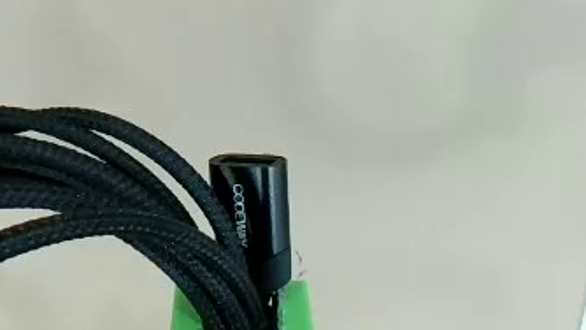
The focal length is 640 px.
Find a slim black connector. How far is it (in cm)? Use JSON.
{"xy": [260, 215], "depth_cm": 13.6}
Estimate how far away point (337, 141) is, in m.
0.329
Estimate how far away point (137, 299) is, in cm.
35.8
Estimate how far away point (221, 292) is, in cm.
13.1
